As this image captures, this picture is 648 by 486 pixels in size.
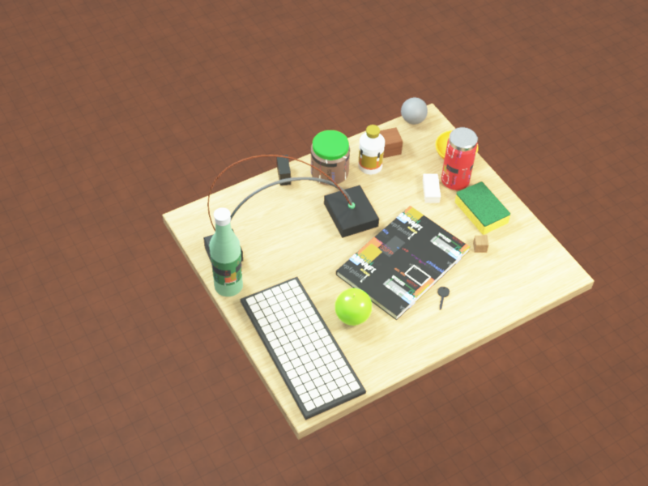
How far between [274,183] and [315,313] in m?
0.274

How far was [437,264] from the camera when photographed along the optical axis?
2.084 meters

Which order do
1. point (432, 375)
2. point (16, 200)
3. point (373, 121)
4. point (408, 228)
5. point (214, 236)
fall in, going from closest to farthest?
point (214, 236), point (408, 228), point (432, 375), point (16, 200), point (373, 121)

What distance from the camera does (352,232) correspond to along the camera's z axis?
7.021 ft

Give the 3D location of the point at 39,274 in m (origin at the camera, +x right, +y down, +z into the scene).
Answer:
(-0.922, 0.101, 3.222)

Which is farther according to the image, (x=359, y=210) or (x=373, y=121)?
(x=373, y=121)

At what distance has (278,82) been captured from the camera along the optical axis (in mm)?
3797

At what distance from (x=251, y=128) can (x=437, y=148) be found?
147.2cm

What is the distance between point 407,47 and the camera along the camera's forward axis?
3.935m

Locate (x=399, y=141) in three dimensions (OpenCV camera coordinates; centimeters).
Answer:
(17.2, -23.1, 225.8)

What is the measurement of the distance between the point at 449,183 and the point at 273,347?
572 millimetres

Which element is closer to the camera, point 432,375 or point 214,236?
point 214,236

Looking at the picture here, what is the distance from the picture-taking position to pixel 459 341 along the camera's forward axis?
198.8 centimetres

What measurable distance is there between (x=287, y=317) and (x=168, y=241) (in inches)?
55.03

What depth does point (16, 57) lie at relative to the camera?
3.848 m

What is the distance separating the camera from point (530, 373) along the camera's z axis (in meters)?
3.036

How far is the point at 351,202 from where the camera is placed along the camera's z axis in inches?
84.59
